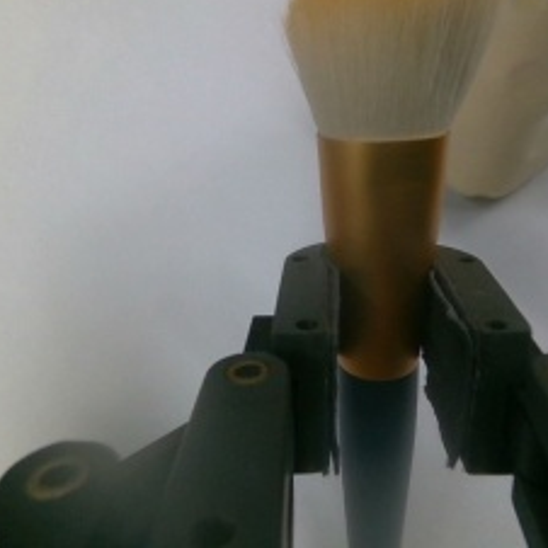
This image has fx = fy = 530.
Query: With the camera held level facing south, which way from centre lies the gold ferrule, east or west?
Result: west
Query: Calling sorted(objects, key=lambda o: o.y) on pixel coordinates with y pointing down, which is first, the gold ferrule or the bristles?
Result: the bristles
